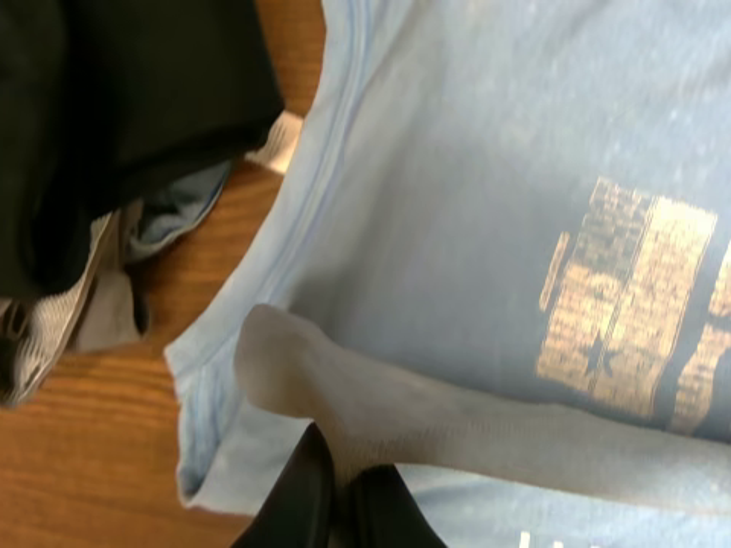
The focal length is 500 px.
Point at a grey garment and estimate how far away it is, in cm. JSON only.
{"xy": [180, 204], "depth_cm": 22.2}
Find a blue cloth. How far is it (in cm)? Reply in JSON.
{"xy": [545, 230], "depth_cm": 21.5}
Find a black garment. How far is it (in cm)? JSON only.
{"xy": [44, 105], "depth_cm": 11.8}
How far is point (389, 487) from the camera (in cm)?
6.9
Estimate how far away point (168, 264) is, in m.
0.241
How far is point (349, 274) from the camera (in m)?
0.225
